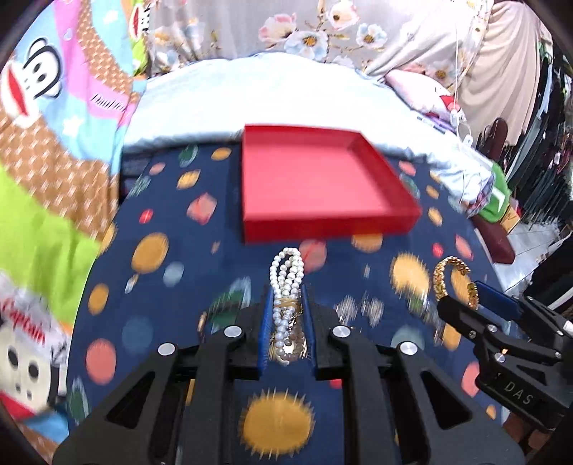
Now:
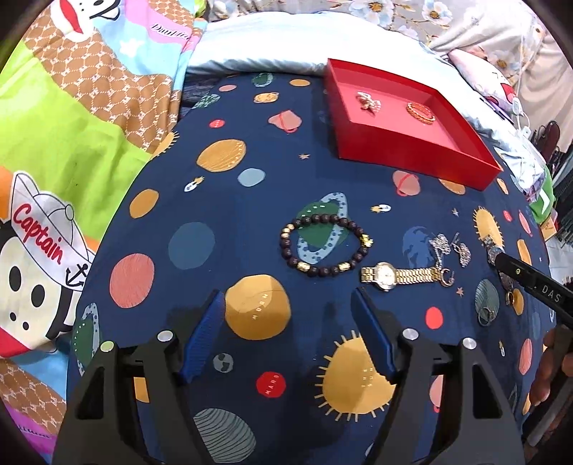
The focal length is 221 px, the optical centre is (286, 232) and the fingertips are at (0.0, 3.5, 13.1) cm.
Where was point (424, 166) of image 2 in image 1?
[335, 228]
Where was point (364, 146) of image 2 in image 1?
[269, 227]
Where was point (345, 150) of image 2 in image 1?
[250, 235]
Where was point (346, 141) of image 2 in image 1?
[251, 226]
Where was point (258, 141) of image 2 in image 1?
[178, 233]
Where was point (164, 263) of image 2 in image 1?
[121, 347]
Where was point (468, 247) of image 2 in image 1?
[381, 300]
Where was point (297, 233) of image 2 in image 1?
[210, 320]
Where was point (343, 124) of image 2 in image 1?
[245, 213]
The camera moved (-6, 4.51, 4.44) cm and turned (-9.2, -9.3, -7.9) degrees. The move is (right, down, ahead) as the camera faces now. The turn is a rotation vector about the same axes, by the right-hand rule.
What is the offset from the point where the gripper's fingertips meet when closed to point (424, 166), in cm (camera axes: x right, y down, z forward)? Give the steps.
Match in image 1: (335, 228)
Lens distortion: too large to triangulate
Depth ~ 21.3 cm
Right of the camera ~ 16.0 cm
Down from the camera ~ -7.7 cm
From the fingertips = (right, down, depth) - fingertips = (16.0, -7.7, 21.3) - (0.0, 3.5, 13.1) = (16.0, -11.2, 8.2) cm
Between the fingers? no
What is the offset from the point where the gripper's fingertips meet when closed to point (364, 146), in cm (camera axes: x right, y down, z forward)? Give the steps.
Match in image 1: (269, 227)
Lens distortion: too large to triangulate
Depth ~ 20.2 cm
Right of the camera ~ 7.9 cm
Down from the camera ~ -8.7 cm
From the fingertips = (right, down, depth) - fingertips = (7.9, -8.7, 20.2) - (0.0, 3.5, 13.1) = (7.9, -12.2, 7.1) cm
Between the fingers? no
